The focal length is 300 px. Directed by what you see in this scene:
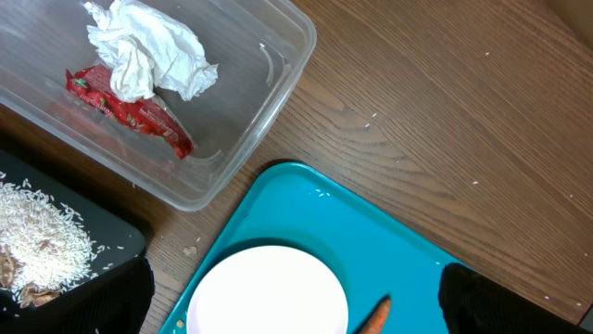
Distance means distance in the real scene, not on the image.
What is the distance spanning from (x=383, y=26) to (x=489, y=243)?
0.31 m

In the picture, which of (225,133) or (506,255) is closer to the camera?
(225,133)

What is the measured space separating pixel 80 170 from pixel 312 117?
0.868 feet

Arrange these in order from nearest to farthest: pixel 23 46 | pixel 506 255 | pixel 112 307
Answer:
pixel 112 307, pixel 23 46, pixel 506 255

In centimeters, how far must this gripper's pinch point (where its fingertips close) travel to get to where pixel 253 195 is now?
25.5

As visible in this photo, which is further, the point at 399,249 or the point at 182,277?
the point at 399,249

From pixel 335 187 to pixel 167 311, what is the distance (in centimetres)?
24.9

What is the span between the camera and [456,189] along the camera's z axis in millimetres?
385

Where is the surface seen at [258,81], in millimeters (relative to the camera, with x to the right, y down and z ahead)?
(-43, -96, 335)

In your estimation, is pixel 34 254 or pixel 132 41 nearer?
pixel 132 41

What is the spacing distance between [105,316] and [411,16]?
1.302 feet

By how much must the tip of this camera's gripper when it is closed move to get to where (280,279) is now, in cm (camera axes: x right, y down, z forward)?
(-2.0, 10.0, 26.5)

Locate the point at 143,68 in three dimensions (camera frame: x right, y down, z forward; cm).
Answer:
(-14.2, -9.2, 27.5)

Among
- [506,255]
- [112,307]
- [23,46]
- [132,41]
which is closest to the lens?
[112,307]

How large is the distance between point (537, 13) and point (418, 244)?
32.4 centimetres

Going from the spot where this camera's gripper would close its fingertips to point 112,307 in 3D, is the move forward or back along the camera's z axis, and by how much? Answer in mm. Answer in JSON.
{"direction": "back", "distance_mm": 20}

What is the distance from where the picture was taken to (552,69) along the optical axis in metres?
0.38

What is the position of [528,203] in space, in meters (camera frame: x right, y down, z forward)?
(0.310, 0.048, 0.400)

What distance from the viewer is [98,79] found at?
28.9 cm

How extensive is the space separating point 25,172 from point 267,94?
0.885ft

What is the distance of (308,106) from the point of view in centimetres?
34.9

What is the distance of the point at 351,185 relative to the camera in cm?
36.7

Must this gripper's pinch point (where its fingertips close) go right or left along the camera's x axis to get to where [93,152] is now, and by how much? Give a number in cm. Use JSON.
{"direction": "left", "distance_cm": 15.7}

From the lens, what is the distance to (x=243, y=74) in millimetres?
332

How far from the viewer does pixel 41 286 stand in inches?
12.87

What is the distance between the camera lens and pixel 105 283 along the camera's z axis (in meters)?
0.07

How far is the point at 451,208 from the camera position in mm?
387
